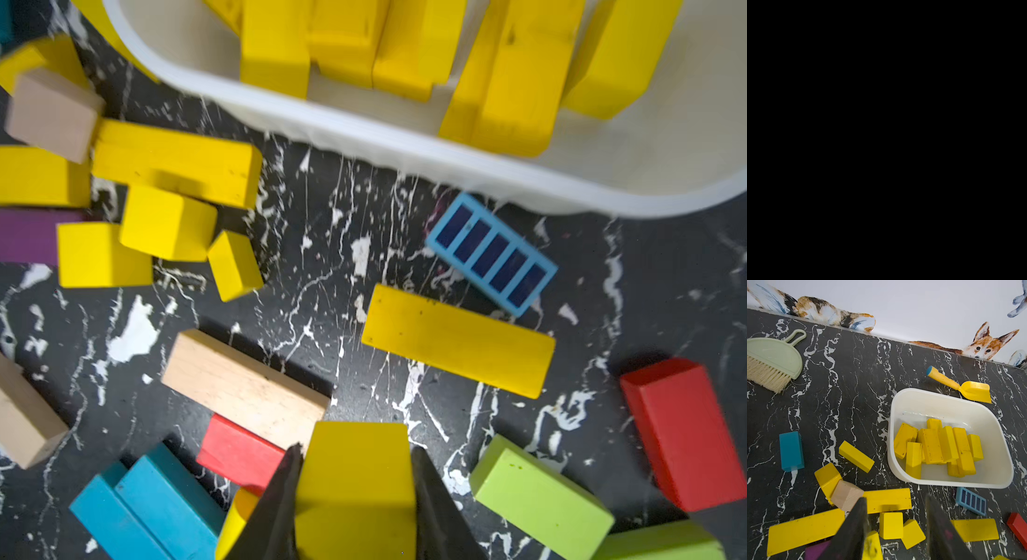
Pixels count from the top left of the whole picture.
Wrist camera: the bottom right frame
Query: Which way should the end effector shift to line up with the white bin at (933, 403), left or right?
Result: For the white bin at (933, 403), it's right.
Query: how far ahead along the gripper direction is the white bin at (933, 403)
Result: About 24.3 centimeters, forward only.
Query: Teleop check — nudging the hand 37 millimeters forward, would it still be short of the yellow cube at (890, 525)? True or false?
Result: True
